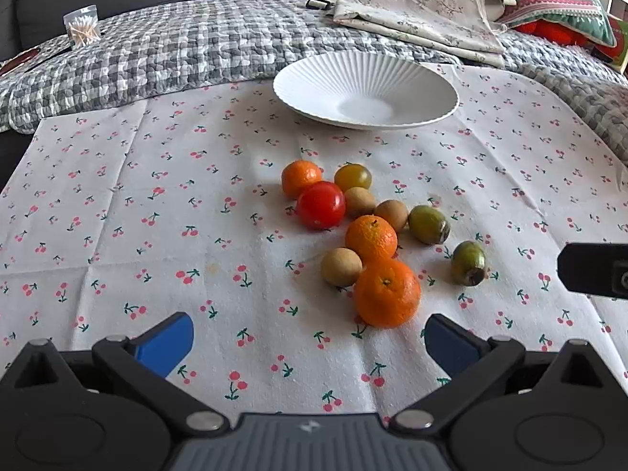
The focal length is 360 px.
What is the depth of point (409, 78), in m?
0.428
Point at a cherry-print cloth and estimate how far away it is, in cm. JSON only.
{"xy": [170, 207], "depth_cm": 30.5}
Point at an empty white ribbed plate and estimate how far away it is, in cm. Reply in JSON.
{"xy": [365, 90], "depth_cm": 43.8}
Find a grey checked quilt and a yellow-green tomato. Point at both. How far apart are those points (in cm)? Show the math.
Grey checked quilt: pixel (198, 45), depth ≈ 46.3 cm
Yellow-green tomato: pixel (353, 177), depth ≈ 29.8 cm
Offset across the image ≈ 30.9 cm
Depth offset = 46.3 - 29.8 = 16.5 cm
Distance = √(offset across the image² + depth offset²) = √(30.9² + 16.5²) = 35.0 cm
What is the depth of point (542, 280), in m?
0.239
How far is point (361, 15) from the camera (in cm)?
49.6
